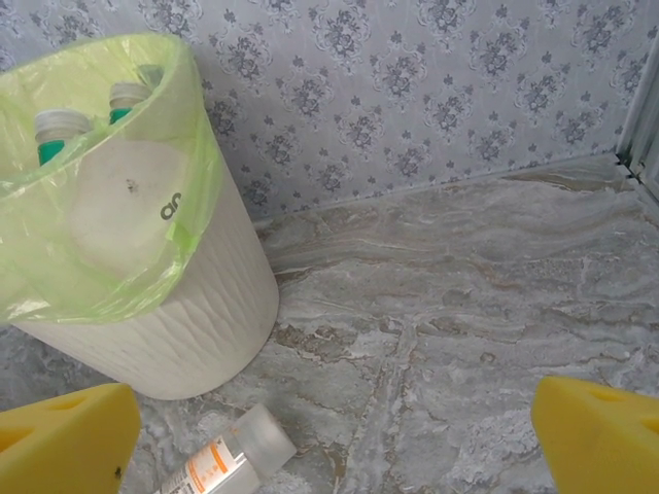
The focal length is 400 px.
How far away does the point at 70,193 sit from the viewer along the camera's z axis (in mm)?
234

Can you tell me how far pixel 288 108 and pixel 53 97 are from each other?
10.08 inches

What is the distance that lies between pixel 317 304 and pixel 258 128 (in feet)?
0.803

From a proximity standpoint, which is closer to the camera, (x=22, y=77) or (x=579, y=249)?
(x=22, y=77)

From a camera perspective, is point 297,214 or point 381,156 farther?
point 297,214

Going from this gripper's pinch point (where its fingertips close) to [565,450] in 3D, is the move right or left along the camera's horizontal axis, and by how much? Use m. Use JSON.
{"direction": "right", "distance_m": 0.047}

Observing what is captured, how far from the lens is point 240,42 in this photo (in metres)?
0.454

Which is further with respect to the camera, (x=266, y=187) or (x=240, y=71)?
(x=266, y=187)

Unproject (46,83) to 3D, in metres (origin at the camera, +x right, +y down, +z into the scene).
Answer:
(-0.287, -0.166, 0.402)

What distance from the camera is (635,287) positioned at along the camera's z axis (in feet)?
1.356

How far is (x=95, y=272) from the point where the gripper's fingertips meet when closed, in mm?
226

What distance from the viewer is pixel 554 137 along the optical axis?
0.555 m

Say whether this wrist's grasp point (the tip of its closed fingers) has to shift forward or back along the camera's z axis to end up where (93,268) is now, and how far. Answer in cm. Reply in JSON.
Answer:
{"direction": "forward", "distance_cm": 16.3}

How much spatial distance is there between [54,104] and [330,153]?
0.325 metres

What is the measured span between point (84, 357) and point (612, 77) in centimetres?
66.5

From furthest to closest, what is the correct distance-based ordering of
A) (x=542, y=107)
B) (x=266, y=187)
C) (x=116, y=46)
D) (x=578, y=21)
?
(x=266, y=187) > (x=542, y=107) > (x=578, y=21) > (x=116, y=46)

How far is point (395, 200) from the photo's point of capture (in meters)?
0.583

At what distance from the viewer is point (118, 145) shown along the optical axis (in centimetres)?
24.5

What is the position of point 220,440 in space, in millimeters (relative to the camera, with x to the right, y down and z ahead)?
(-97, 171, 352)

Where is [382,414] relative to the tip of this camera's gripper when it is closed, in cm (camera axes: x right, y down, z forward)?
(4.9, 12.7, 29.6)

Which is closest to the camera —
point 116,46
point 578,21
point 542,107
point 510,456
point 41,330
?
point 41,330

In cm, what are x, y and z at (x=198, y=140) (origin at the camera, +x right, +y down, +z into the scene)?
(-9.8, -7.9, 29.6)

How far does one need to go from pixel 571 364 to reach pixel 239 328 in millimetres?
327

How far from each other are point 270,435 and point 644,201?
50.4cm

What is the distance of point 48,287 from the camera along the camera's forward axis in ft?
0.817

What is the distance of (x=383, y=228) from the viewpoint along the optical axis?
1.809ft

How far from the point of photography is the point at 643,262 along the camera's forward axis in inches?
16.92
